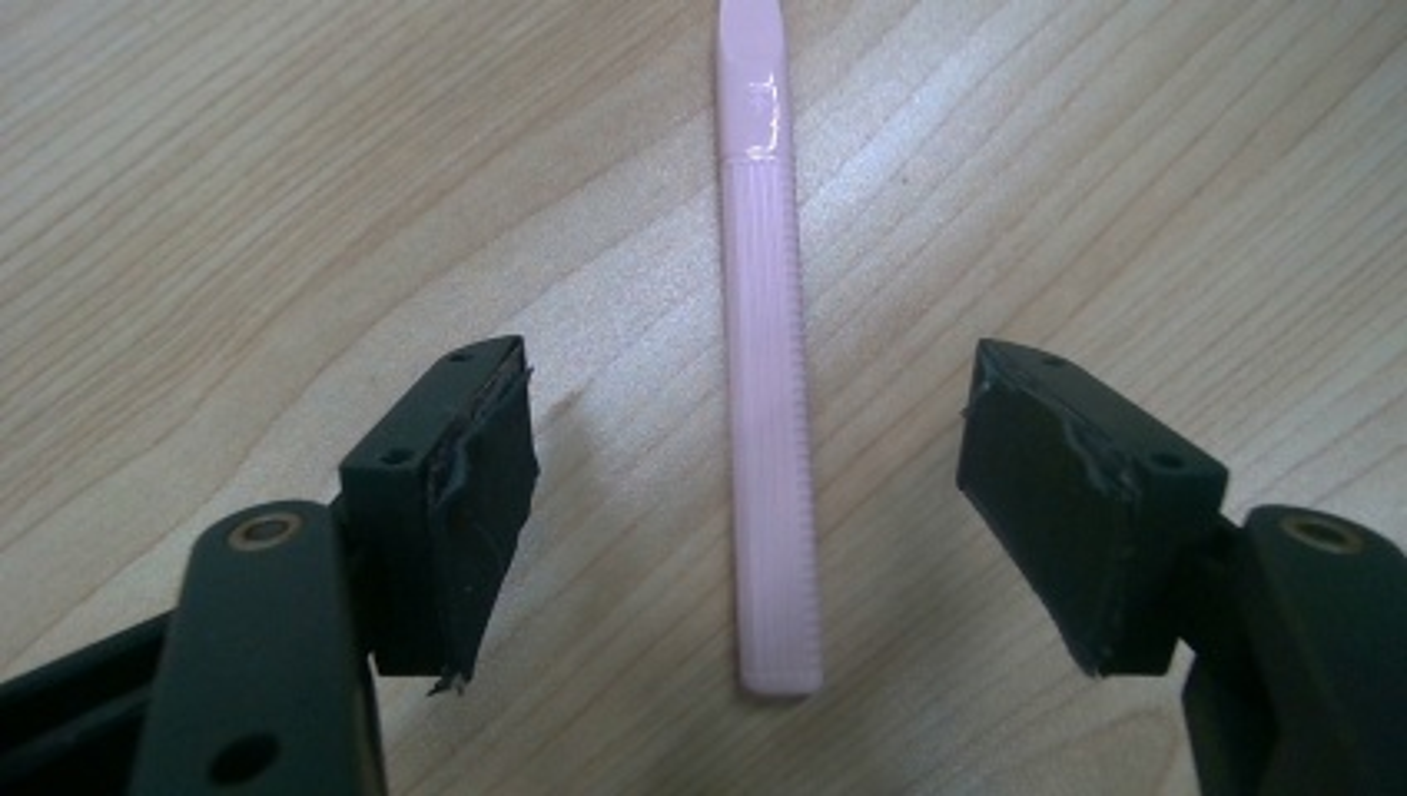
Operator: What would the handle near (771, 412) measure tip to tip?
A. 8.5cm B. 4.4cm
Robot: A
Operator: What gripper opening do I need for the handle near (771, 412)?
Robot: 1.1cm
Operator: Checking: how far is the handle near (771, 412) from my camera right now?
A. 7.4cm B. 11.5cm C. 17.9cm
Robot: B
